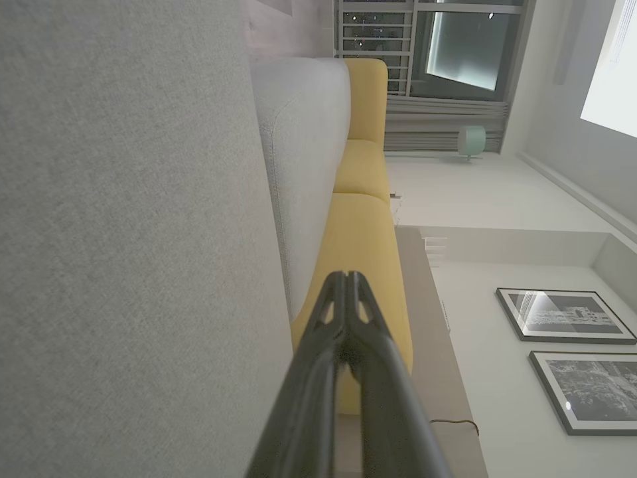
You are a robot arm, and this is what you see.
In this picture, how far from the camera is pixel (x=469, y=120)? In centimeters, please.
Approximately 362.4 centimeters.
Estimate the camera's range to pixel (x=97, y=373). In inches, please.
The depth is 6.3 inches.
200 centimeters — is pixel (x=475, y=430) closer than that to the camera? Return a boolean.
true
